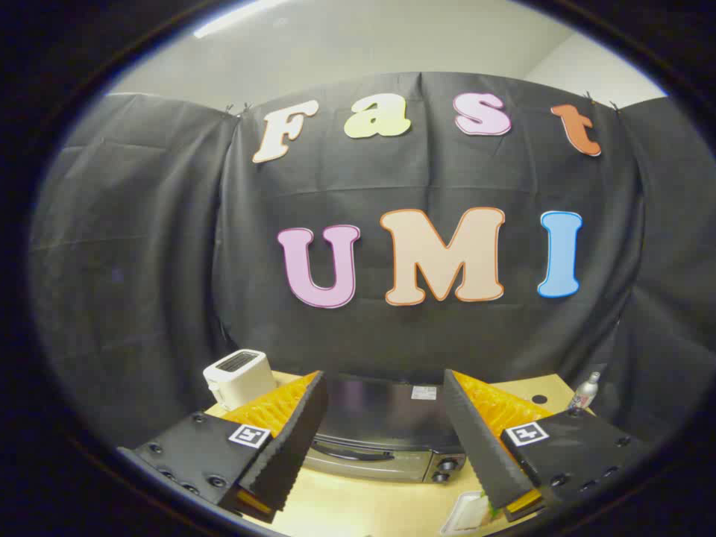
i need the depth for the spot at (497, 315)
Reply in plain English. The distance from the camera to the spot at (497, 315) comes out to 630 mm.
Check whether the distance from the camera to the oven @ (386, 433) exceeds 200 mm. Yes.
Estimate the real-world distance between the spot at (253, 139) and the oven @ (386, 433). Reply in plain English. distance from the spot at (253, 139) to the oven @ (386, 433) is roughly 1160 mm
